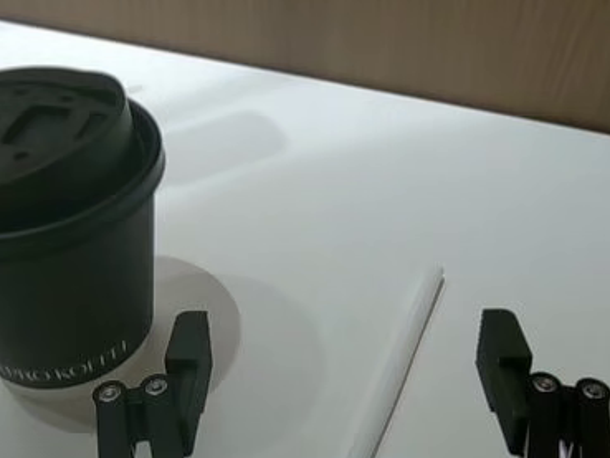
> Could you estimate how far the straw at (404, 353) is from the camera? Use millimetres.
275 millimeters
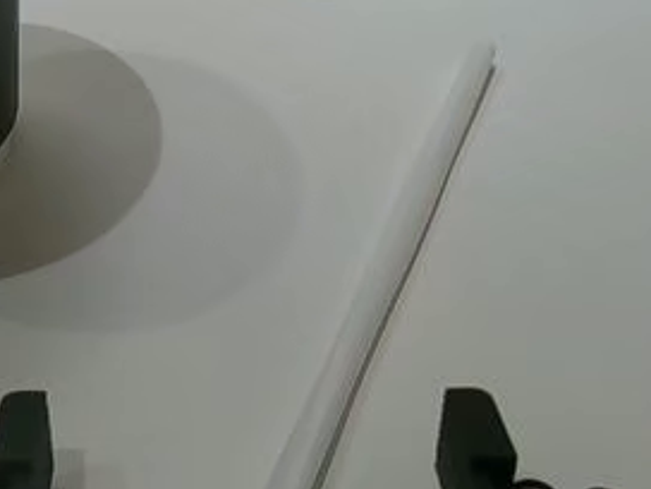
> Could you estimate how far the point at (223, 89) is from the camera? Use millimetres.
257 millimeters
